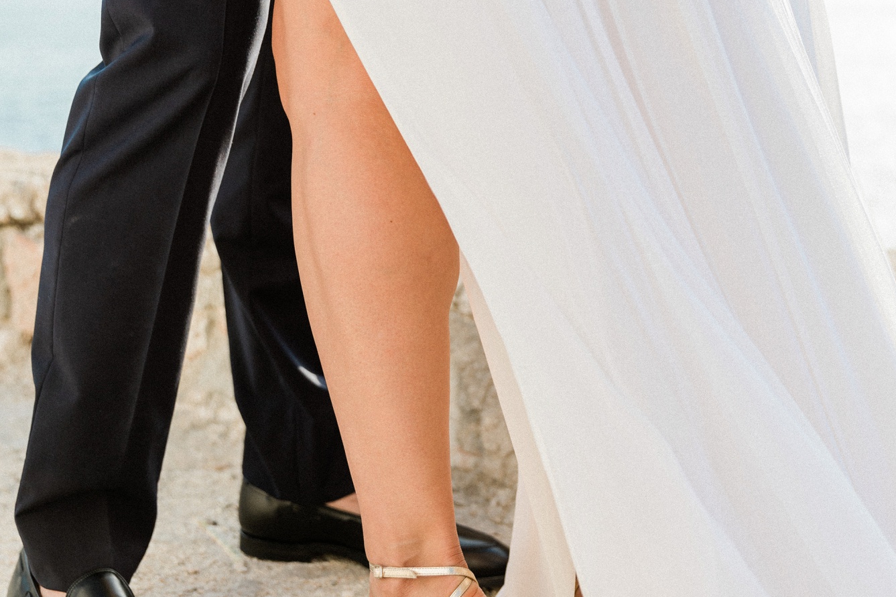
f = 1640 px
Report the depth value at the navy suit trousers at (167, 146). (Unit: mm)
The navy suit trousers at (167, 146) has a depth from the camera of 1363 millimetres.
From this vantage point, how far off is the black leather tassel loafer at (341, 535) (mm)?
From the viewpoint of this photo, the black leather tassel loafer at (341, 535) is 1684 millimetres away.
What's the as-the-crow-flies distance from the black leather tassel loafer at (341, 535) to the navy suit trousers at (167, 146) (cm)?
The 3D distance between the black leather tassel loafer at (341, 535) and the navy suit trousers at (167, 146) comes to 50.9 centimetres.
